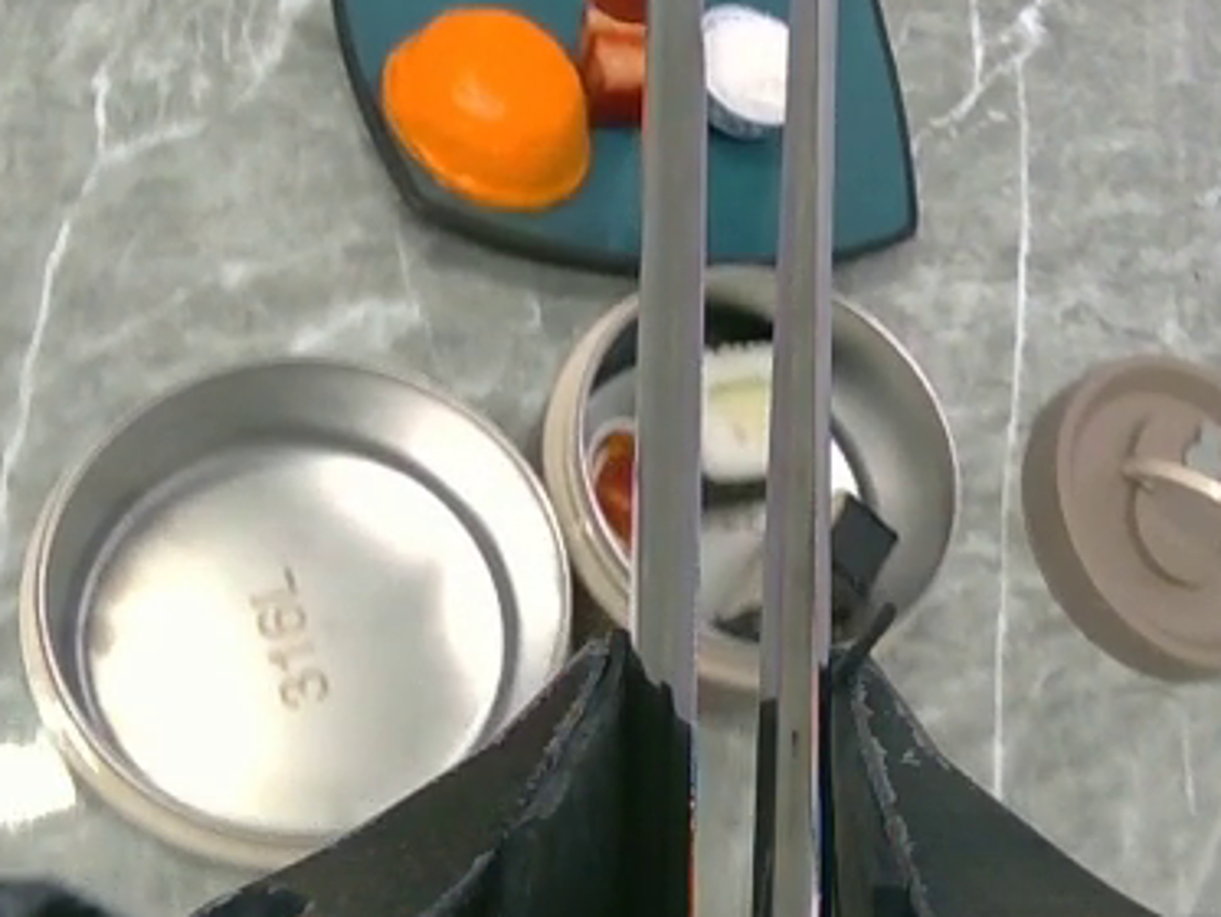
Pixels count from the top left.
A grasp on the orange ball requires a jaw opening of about 59 millimetres.
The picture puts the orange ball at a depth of 350 millimetres.
